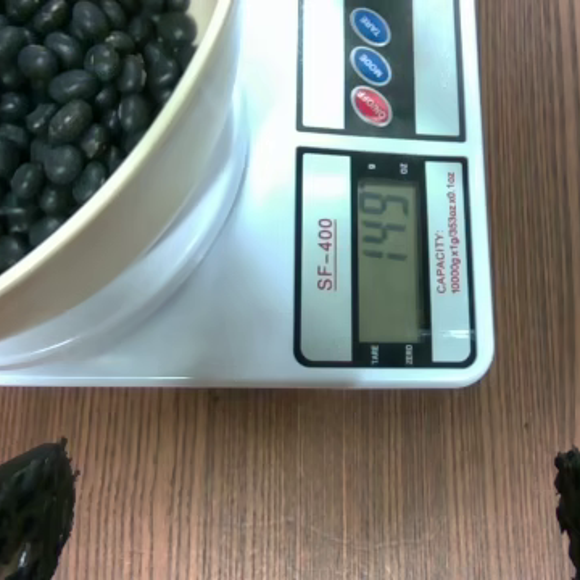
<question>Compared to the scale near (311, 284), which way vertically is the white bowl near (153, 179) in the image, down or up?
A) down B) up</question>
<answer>B</answer>
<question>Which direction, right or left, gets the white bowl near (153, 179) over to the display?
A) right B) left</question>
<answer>A</answer>
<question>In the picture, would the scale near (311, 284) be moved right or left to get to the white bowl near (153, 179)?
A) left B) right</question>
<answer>A</answer>
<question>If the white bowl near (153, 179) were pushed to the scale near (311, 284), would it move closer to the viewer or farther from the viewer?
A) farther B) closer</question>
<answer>A</answer>
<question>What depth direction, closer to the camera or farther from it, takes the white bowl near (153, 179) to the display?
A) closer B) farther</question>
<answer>B</answer>
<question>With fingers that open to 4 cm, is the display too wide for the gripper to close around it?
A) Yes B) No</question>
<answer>B</answer>
